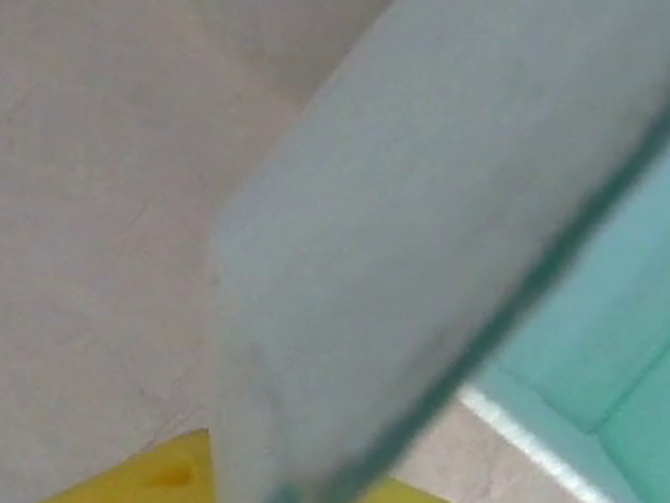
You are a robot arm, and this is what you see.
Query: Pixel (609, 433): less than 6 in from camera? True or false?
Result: False.
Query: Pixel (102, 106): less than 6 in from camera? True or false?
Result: False.
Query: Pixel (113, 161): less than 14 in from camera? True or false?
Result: True.
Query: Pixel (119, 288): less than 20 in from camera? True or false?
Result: True.
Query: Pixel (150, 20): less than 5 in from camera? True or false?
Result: False.
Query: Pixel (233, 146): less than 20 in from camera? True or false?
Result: True.
